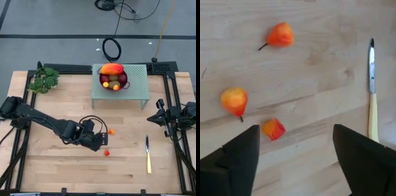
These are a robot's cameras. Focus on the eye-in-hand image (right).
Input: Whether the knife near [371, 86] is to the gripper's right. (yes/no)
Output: Yes.
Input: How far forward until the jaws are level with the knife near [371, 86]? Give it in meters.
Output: 0.245 m.
